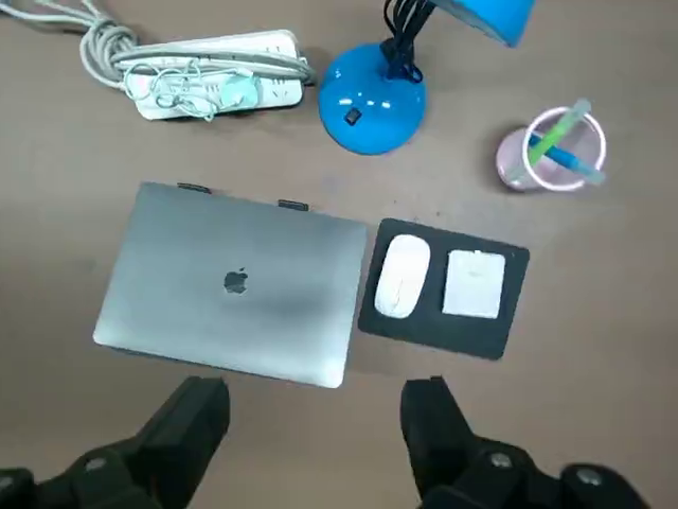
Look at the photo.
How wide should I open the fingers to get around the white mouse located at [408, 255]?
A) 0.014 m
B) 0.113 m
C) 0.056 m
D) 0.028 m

C) 0.056 m

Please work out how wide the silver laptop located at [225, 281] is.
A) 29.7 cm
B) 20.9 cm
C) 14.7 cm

B) 20.9 cm

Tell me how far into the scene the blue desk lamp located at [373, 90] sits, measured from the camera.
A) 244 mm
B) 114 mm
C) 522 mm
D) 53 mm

C) 522 mm

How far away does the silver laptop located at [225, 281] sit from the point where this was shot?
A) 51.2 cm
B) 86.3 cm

A) 51.2 cm

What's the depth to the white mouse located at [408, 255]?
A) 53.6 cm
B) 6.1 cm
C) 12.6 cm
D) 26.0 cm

A) 53.6 cm

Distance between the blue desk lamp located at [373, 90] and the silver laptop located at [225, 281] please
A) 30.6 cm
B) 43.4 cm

A) 30.6 cm

